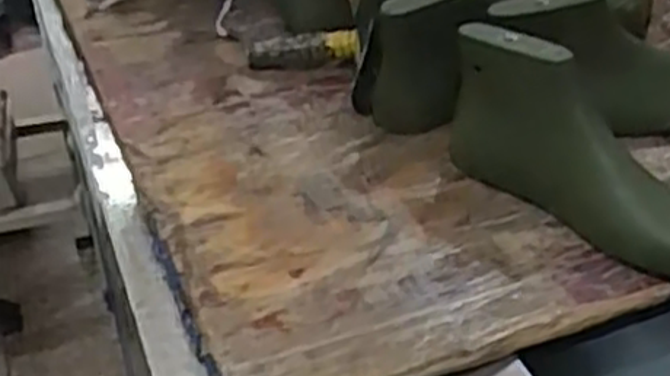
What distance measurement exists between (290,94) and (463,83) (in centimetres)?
21.0

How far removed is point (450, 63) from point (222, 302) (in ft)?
0.96

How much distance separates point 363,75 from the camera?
92.0cm

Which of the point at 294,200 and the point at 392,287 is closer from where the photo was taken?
the point at 392,287

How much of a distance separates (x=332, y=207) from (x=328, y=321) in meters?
0.14

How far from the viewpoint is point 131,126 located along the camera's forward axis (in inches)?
35.54

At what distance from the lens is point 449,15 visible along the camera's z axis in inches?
32.48

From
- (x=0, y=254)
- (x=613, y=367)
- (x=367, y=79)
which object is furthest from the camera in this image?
(x=0, y=254)

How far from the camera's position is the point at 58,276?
1.90 m

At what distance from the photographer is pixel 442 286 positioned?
710 millimetres

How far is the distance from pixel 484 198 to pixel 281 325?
0.702 ft

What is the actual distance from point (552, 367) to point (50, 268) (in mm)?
1414

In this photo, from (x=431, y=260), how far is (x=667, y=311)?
190 mm

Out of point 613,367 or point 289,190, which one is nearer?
point 613,367

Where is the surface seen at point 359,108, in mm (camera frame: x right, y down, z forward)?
(24, -78, 930)

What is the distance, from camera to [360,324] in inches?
26.99

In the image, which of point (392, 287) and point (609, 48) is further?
point (609, 48)

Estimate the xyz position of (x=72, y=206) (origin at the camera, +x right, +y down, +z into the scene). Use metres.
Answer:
(-0.511, 0.034, 1.924)

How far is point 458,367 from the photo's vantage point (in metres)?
0.66

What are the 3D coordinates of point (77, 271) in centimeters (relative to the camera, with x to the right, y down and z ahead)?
(-48.9, 15.9, 188.9)

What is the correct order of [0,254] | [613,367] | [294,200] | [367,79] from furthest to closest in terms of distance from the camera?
[0,254], [367,79], [294,200], [613,367]

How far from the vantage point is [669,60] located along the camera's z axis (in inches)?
36.07

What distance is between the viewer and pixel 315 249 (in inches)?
29.66
